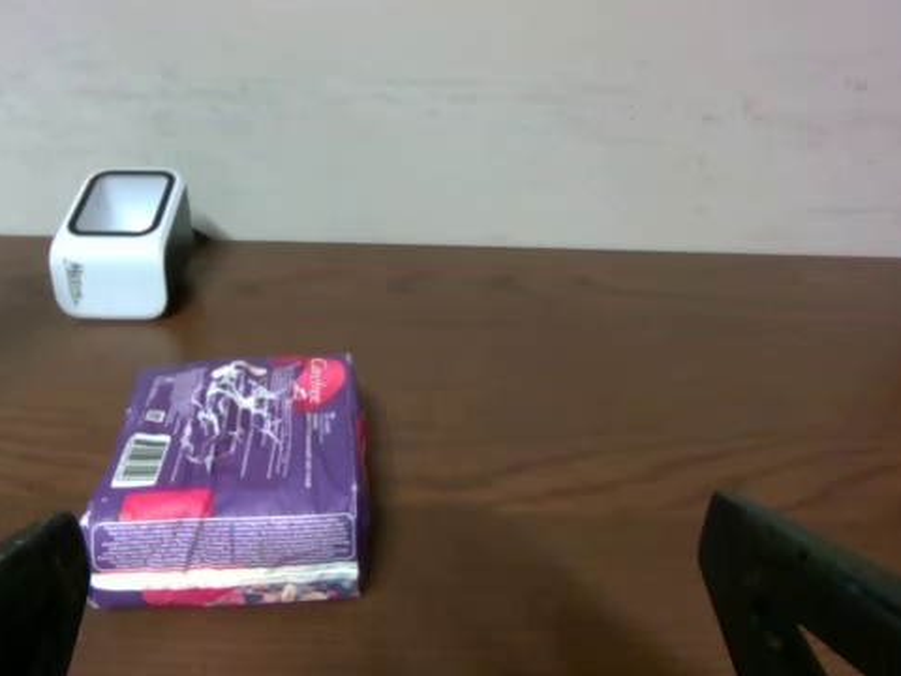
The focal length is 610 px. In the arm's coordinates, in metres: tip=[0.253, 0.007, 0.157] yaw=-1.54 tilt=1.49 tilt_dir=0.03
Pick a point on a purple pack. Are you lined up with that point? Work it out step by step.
Purple pack: pixel (226, 519)
Going straight down, the gripper lands: below the picture
Error right in the picture: about -0.062 m
Error up in the picture: about 0.110 m
Picture right, in the arm's axes = (cos(yaw), sin(yaw)) = (cos(-1.54), sin(-1.54)) = (0.031, -1.000)
Picture up, in the arm's axes = (-sin(yaw), cos(yaw)) = (1.000, 0.031)
Move = error right * picture right + error up * picture up = -0.062 * (0.031, -1.000) + 0.110 * (1.000, 0.031) = (0.108, 0.065) m
New position = tip + move = (0.253, 0.007) + (0.108, 0.065) = (0.361, 0.072) m
Length of the move = sqrt(0.108^2 + 0.065^2) = 0.126 m
Lined up (within 0.02 m)? 0.126 >= 0.02, so no
